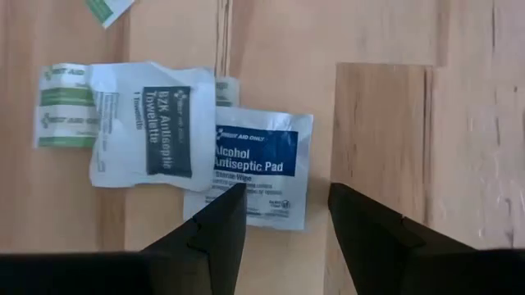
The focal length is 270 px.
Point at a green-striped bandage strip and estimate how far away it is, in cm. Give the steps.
Position in the image: (66, 106)
Opposite edges: (66, 63), (66, 146)
Apparent span = 146 - 63 = 83 px
Actual span ≈ 3.5 cm
Distance = focal length * actual span / apparent span = 270 * 3.5 / 83 = 11.4 cm
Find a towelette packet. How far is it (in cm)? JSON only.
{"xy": [152, 127], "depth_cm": 10.5}
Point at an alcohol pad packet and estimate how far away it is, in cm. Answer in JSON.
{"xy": [262, 164], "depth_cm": 10.6}
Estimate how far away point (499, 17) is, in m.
0.103
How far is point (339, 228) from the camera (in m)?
0.096
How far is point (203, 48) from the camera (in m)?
0.109
